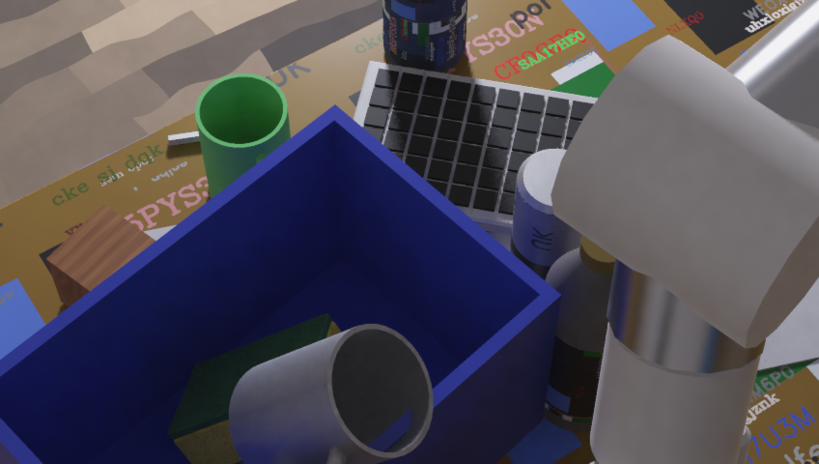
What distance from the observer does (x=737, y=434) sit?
0.751 meters

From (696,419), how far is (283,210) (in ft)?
1.415

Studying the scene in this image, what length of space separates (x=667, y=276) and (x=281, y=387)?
31.4cm

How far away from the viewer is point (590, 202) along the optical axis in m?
0.693

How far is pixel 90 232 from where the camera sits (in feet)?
3.790

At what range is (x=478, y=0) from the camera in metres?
1.346

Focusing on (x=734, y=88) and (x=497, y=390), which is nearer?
(x=734, y=88)

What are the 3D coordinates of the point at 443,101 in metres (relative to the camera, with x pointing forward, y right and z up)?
(1.271, 0.026, 0.100)

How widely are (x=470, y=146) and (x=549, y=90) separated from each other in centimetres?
8.4

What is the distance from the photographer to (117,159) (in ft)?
4.139

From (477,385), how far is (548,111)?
0.335 m

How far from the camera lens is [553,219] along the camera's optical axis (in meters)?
1.081

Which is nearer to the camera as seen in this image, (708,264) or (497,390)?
(708,264)

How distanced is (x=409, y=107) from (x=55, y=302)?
302 millimetres

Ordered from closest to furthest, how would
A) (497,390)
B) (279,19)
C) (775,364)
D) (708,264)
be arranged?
1. (708,264)
2. (497,390)
3. (775,364)
4. (279,19)

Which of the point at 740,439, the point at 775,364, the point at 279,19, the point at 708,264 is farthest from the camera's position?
the point at 279,19

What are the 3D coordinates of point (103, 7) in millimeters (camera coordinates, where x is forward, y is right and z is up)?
(2177, -401, 295)

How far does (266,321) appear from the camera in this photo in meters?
1.180

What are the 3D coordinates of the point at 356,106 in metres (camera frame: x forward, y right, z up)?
(1.271, -0.040, 0.096)

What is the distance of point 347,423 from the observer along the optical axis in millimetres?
1000

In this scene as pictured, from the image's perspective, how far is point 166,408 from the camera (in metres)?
1.143

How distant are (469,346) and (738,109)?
48.4 centimetres
